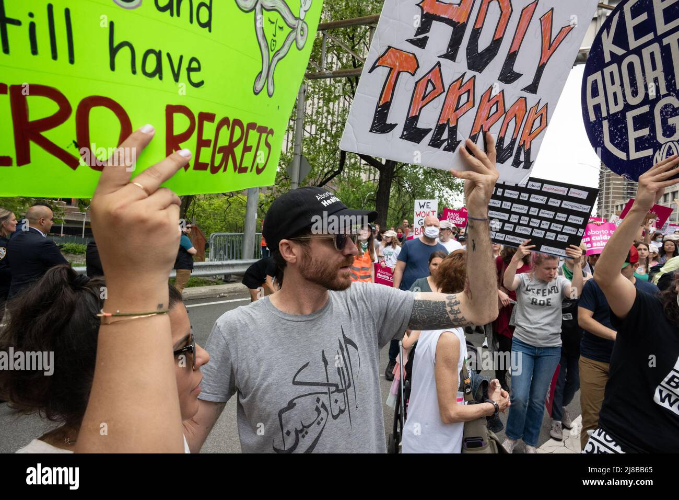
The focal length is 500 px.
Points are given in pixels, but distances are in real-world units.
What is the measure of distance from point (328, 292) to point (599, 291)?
294 centimetres

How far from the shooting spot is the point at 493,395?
317 cm

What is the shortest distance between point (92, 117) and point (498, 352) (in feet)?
16.9

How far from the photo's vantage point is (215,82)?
4.35 feet

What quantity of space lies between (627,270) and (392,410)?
2661 mm

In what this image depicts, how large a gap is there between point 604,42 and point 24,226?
5775 mm

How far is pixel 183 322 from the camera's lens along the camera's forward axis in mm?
1426

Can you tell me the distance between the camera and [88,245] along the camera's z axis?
6188 mm

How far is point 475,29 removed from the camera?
2094 millimetres

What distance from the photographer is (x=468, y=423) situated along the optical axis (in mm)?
2977

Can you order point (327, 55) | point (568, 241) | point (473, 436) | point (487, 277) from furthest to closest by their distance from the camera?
point (327, 55) > point (568, 241) > point (473, 436) > point (487, 277)

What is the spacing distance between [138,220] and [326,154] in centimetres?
2061

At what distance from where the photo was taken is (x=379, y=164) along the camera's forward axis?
20812mm

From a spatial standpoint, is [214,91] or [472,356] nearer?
[214,91]

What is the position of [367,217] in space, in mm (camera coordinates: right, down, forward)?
(123, -141, 2135)

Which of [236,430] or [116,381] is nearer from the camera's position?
[116,381]

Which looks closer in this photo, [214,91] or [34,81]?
[34,81]

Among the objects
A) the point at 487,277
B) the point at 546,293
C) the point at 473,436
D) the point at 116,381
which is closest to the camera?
the point at 116,381

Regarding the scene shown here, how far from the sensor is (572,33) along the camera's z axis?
2.23 m

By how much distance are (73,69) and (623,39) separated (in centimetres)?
255

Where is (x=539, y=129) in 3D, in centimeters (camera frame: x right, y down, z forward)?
(92, -55, 227)

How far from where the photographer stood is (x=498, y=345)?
596cm

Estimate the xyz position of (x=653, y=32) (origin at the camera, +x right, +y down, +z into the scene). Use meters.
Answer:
(1.51, -1.04, 2.38)
